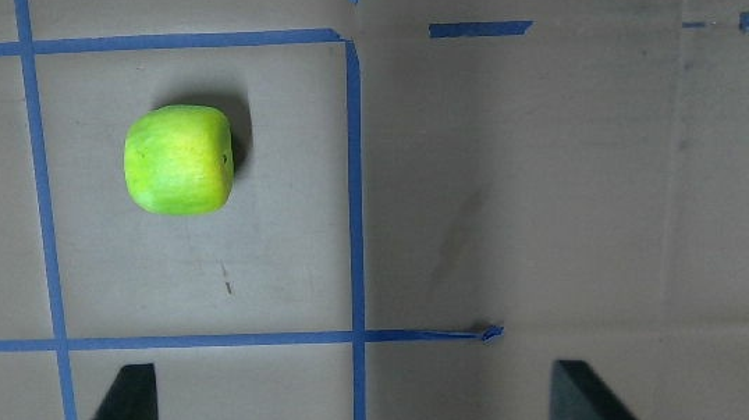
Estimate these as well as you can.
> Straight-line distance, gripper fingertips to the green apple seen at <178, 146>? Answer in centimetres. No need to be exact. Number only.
28
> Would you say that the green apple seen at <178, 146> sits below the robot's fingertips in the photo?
no
